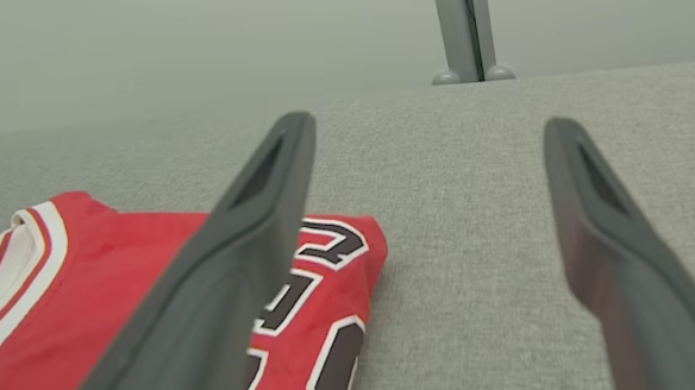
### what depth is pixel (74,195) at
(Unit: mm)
363 millimeters

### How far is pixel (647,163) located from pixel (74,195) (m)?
0.325 meters

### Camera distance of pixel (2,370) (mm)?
257 millimeters

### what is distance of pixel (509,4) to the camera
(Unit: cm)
66.5 centimeters

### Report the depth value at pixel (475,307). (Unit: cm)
25.0 centimeters

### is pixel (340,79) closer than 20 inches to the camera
no

